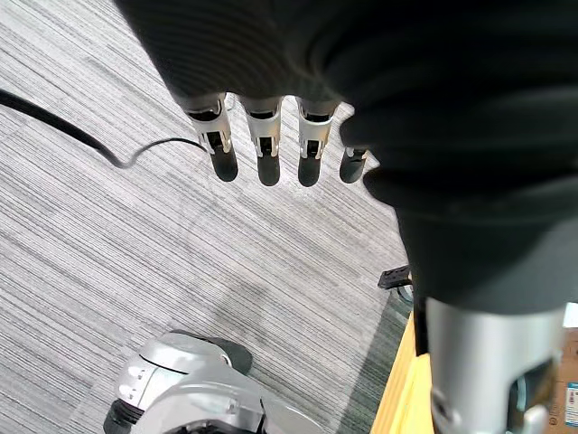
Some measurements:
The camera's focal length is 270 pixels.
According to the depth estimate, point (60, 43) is 639 mm from the camera.
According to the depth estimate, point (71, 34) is 657 mm from the camera.
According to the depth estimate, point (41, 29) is 635 mm from the camera.
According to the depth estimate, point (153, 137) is 651 mm from the camera.
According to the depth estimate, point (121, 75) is 669 mm from the camera.
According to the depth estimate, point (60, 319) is 492 mm from the camera.
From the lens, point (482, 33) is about 39 mm away.
